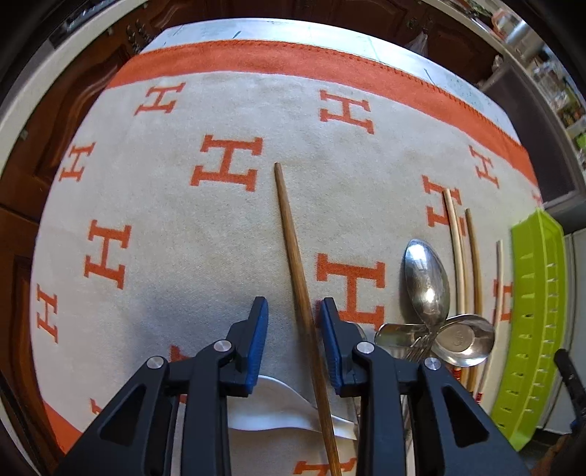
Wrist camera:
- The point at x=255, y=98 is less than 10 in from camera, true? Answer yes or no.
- Yes
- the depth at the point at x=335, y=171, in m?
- 0.148 m from the camera.
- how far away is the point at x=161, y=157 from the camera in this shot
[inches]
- Looks like 5.5 in.
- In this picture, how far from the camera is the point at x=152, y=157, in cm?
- Close to 14.0 cm.
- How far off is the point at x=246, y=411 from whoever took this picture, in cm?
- Its depth is about 9.8 cm.
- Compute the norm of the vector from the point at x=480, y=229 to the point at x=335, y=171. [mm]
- It comes to 149 mm.
